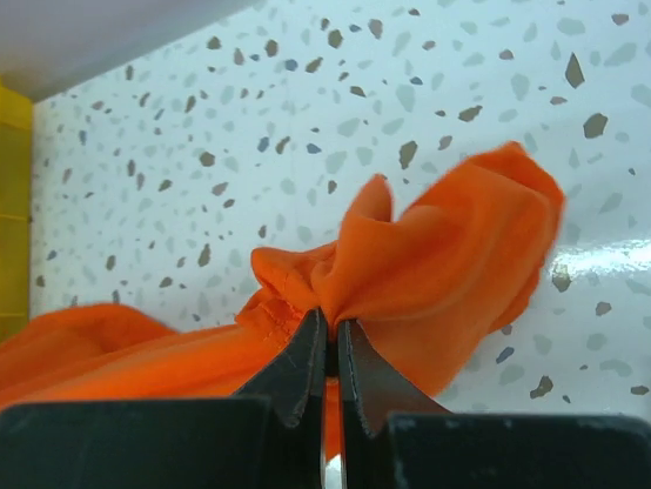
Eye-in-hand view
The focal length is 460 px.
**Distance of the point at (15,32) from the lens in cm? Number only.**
55.2

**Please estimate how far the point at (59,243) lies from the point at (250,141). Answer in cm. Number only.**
30.2

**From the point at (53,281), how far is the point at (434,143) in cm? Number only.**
49.2

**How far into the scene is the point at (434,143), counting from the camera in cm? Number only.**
38.4

